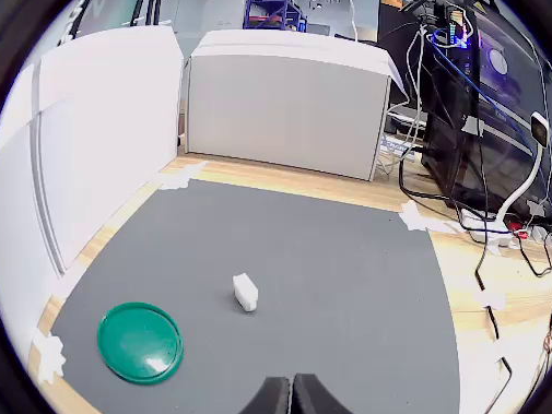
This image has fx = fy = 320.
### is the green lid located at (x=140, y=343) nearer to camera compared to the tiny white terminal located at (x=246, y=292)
Yes

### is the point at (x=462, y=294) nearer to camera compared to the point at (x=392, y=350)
No

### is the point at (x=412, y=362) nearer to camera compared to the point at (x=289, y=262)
Yes

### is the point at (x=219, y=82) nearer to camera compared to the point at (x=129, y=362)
No

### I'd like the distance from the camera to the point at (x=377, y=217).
0.406 meters

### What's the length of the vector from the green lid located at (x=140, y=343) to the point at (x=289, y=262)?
0.180 meters

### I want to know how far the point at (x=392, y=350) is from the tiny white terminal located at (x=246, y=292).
0.137 meters

